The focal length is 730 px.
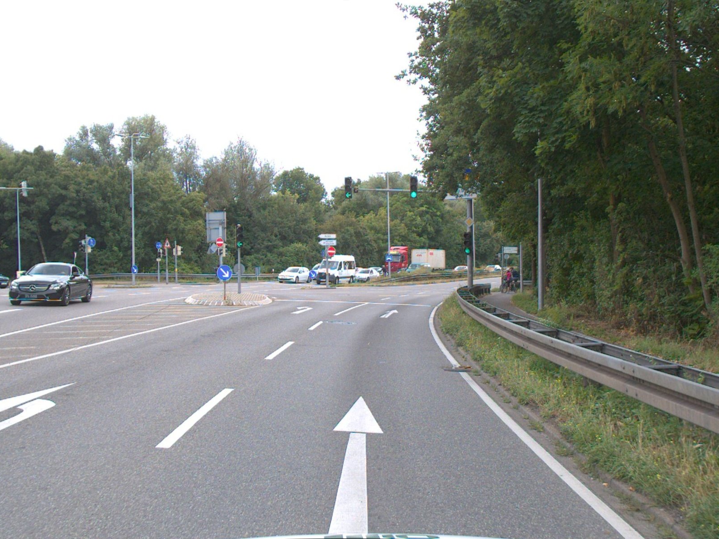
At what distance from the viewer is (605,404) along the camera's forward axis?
6.82 meters

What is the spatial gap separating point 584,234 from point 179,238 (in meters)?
61.8

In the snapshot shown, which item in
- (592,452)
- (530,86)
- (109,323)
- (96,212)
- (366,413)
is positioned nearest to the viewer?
(592,452)

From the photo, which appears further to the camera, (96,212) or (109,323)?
(96,212)

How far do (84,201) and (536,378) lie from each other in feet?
227

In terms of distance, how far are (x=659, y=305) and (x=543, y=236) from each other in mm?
12892

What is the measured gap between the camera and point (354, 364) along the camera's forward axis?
1185 cm

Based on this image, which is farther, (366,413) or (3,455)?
(366,413)

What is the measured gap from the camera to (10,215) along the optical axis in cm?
6897

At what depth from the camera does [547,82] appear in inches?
540

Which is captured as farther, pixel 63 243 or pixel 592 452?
pixel 63 243

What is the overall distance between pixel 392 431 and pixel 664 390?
2407mm

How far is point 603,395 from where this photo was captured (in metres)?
7.70

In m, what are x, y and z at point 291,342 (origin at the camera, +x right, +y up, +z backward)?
(-1.43, -1.45, -15.18)

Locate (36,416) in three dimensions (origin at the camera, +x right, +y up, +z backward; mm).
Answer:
(-3151, -1367, -7021)

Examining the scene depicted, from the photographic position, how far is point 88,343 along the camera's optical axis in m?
13.8

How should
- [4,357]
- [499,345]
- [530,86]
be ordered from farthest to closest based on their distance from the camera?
[530,86], [499,345], [4,357]

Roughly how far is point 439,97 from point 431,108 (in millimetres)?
326

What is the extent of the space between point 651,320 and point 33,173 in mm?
69018

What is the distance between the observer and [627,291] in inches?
730

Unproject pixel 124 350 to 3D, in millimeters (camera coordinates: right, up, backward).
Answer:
(-4205, -1381, -12903)

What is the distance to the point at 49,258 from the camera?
7581 centimetres

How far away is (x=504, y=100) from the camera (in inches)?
551
